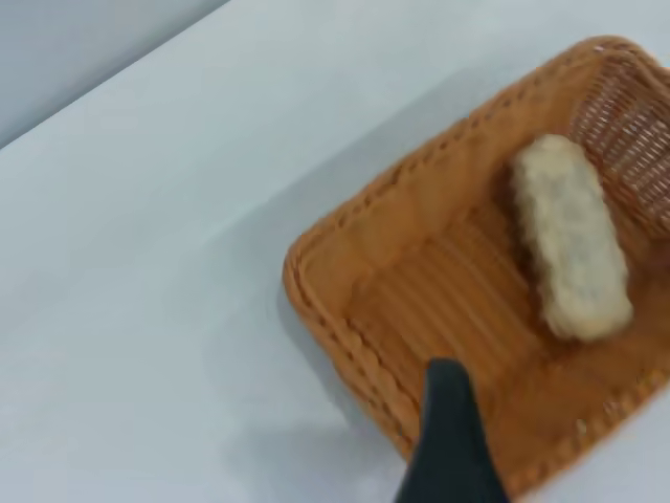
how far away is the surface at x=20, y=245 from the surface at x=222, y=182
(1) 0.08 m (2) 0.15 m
2
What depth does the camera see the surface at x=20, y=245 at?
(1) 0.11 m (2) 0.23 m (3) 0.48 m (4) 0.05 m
3
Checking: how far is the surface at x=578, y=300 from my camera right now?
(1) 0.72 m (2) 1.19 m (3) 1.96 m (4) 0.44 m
4
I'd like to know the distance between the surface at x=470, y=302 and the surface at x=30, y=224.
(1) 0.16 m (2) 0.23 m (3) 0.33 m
3
